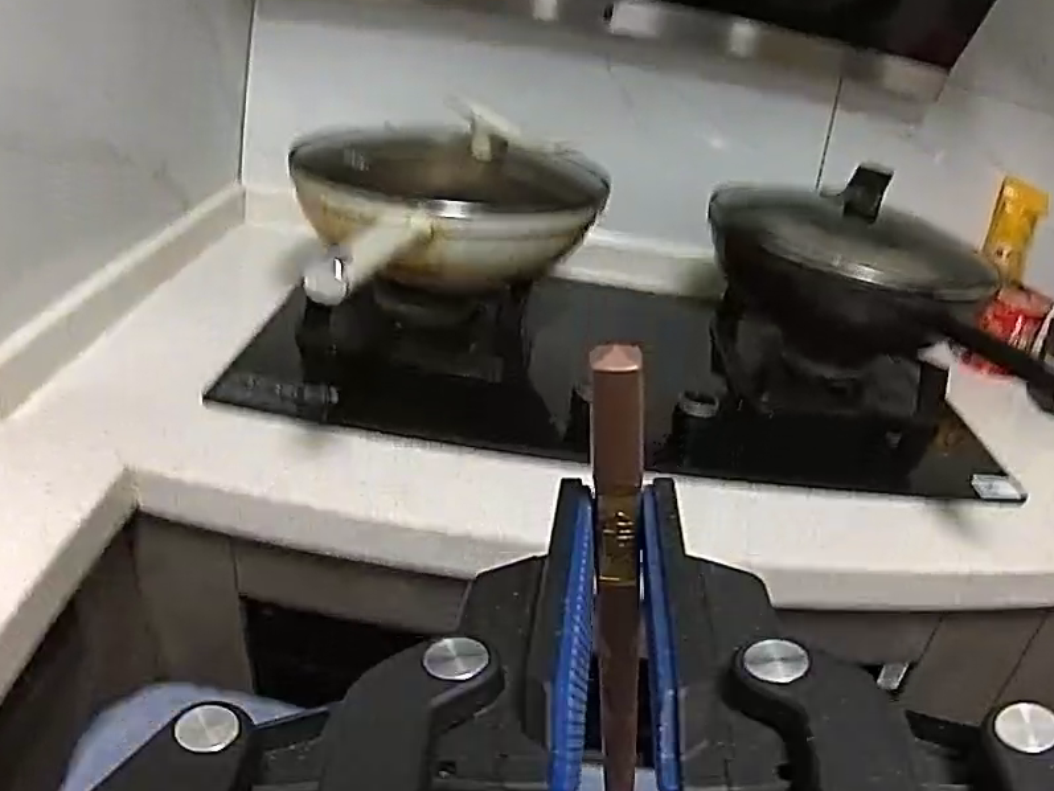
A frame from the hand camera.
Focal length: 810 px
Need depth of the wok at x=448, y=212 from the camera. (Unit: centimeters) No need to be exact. 66
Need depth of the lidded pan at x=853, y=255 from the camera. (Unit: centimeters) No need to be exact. 72
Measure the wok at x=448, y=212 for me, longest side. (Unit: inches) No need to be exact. 12
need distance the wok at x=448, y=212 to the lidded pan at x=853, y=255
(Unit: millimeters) 362
